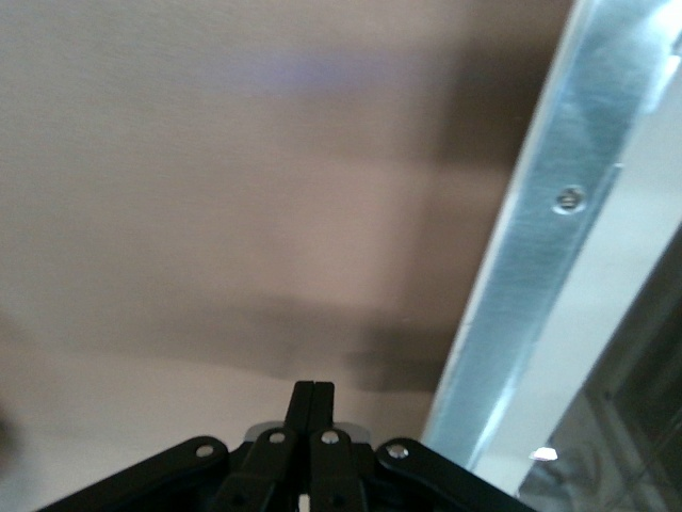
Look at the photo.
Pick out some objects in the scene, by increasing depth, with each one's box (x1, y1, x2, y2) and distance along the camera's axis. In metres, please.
1. metal bar: [423, 0, 682, 468]; 0.083 m
2. metal bar: [474, 73, 682, 493]; 0.124 m

